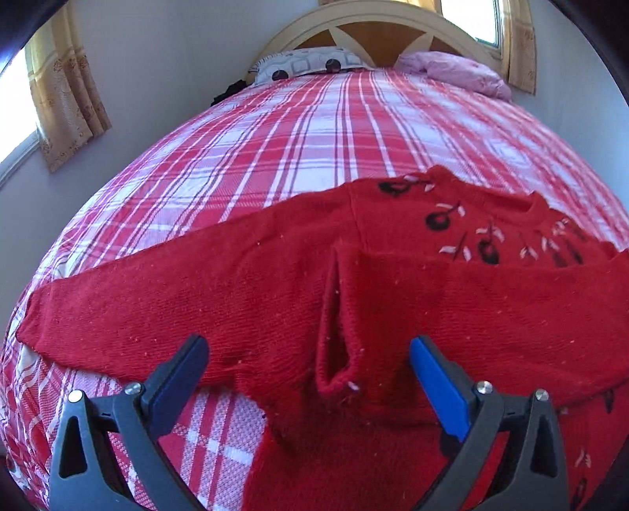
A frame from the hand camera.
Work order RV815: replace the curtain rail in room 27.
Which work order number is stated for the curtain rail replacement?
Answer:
RV815
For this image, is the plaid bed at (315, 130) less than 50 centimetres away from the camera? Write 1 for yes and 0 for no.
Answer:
1
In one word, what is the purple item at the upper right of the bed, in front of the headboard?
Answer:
Pillow
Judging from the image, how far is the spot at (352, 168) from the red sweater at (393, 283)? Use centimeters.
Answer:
15.8
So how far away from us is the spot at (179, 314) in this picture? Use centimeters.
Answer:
14.4
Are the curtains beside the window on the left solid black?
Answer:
No, they are beige with a pattern.
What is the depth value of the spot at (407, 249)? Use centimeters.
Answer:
15.4
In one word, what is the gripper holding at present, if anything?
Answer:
Nothing
